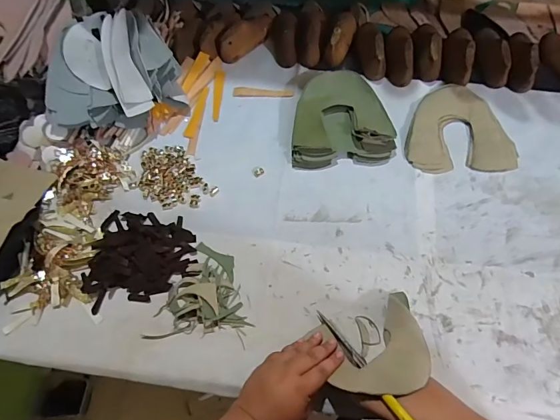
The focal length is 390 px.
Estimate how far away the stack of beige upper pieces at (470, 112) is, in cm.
66.8
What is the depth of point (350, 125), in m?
0.656
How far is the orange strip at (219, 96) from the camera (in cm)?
73.7
